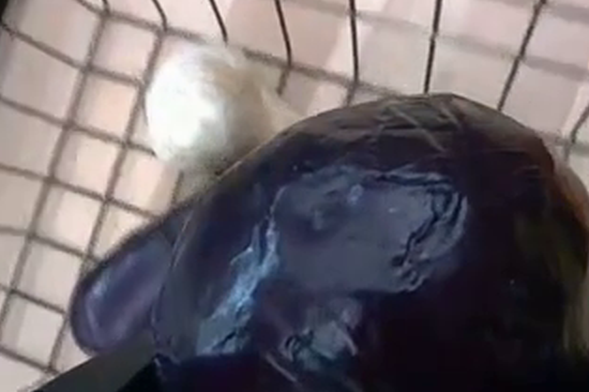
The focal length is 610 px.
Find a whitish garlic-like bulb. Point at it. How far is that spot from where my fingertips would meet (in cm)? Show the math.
Where the fingertips would meet: pixel (379, 341), depth ≈ 11.0 cm
Whitish garlic-like bulb: pixel (214, 109), depth ≈ 20.9 cm
Ahead = object depth - fingertip depth = 20.9 - 11.0 = 9.9 cm
Right of the fingertips ≈ -4.7 cm
Down from the fingertips ≈ -6.2 cm
Total distance = √(ahead² + right² + down²) = √(9.9² + (-4.7)² + (-6.2)²) = 12.6 cm
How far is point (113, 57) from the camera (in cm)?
26.2
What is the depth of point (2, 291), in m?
0.264
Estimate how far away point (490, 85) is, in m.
0.234
